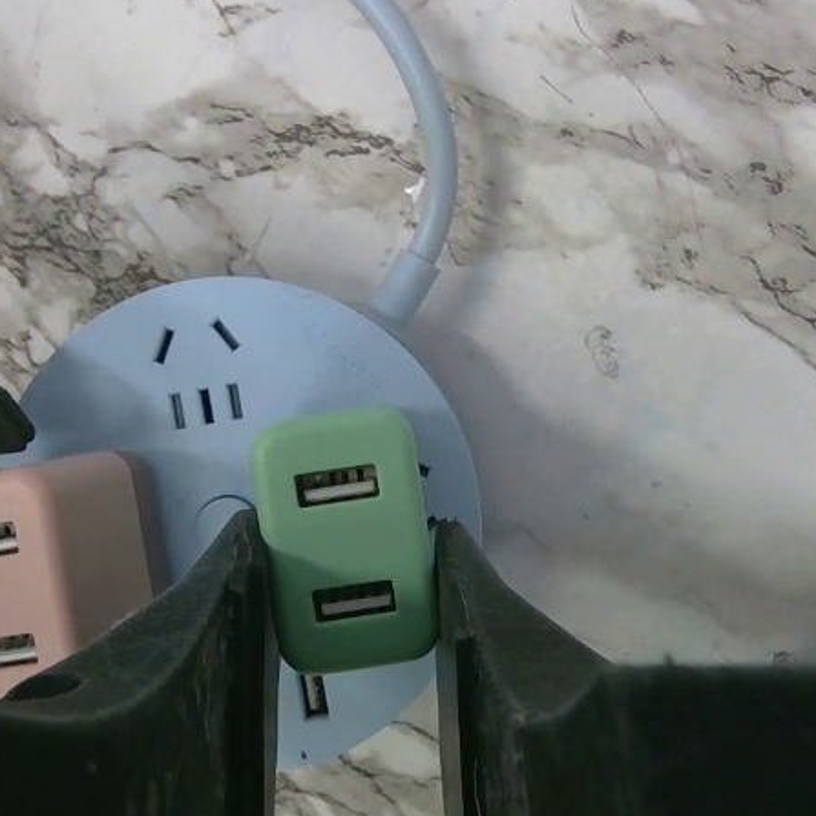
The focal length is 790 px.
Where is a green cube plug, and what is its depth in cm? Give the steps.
Position in the image: (334, 460)
Edge pixels: (327, 415), (364, 666)
Span in pixels = sqrt((364 - 327)^2 + (666 - 415)^2) = 254 px
Real span ≈ 3.9 cm
Distance from the camera = focal length * real span / span in pixels = 790 * 3.9 / 254 = 12.1 cm
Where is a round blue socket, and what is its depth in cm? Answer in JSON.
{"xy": [227, 355], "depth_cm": 16.8}
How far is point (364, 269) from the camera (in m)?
0.207
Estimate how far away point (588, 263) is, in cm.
18.0
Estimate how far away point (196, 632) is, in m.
0.090
